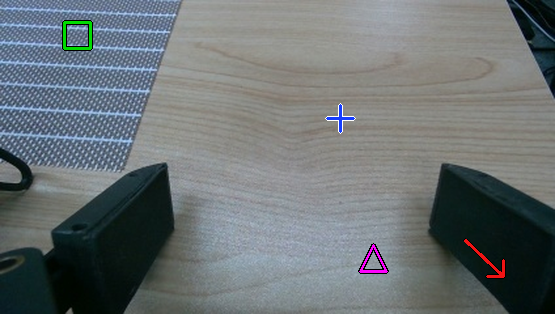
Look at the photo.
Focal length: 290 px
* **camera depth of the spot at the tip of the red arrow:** 6.3 cm
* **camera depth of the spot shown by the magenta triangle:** 9.3 cm
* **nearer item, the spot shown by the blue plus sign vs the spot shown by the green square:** the spot shown by the blue plus sign
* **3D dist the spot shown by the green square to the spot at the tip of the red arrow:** 18.9 cm
